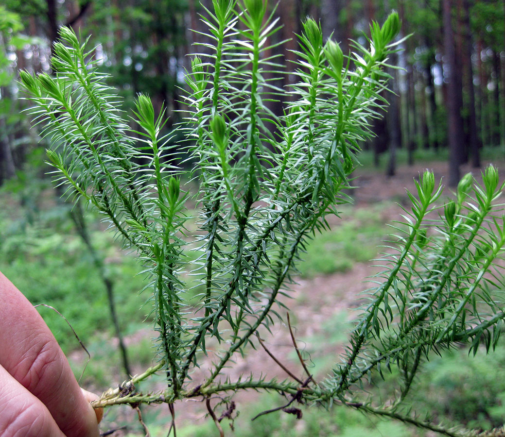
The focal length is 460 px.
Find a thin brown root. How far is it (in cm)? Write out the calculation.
Position in the image: (214, 416)
Edge pixels: (206, 398), (223, 436)
Size in the image = √((223 - 206)² + (436 - 398)²) = 42 px
Actual size ≈ 1.1 cm
Depth = focal length · actual size / size in the image = 460 · 1.1 / 42 = 12.0 cm
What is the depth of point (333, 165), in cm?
10.5
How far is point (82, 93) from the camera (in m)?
0.111
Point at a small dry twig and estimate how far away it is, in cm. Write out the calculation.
Position in the image: (75, 334)
Edge pixels: (44, 303), (87, 365)
Size in the image = √((87 - 44)² + (365 - 303)²) = 75 px
Actual size ≈ 2.1 cm
Depth = focal length · actual size / size in the image = 460 · 2.1 / 75 = 12.9 cm
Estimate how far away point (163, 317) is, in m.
0.110
